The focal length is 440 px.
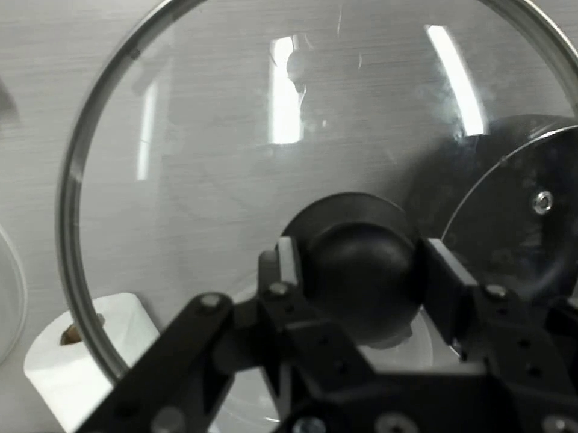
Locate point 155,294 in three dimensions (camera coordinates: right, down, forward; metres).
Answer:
(-0.139, 0.081, 0.453)

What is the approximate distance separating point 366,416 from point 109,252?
402 millimetres

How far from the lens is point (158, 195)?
0.418 metres

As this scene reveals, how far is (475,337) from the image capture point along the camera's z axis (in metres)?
0.111

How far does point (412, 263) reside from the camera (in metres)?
0.155

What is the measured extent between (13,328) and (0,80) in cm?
24.3

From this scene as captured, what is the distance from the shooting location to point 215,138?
40.8 cm

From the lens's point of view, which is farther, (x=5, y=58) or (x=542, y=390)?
(x=5, y=58)

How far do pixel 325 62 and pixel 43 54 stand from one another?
0.787ft

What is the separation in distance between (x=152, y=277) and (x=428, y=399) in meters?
0.395

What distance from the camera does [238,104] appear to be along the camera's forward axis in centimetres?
40.1

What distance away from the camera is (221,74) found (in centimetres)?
39.0

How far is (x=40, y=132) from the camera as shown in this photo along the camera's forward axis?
0.383 metres

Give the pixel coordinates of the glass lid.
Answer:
(227, 150)

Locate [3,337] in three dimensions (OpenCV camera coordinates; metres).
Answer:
(-0.290, 0.122, 0.439)

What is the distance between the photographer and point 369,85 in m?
0.411

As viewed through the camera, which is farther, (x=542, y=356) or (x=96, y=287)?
(x=96, y=287)

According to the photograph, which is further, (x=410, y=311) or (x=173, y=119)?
(x=173, y=119)
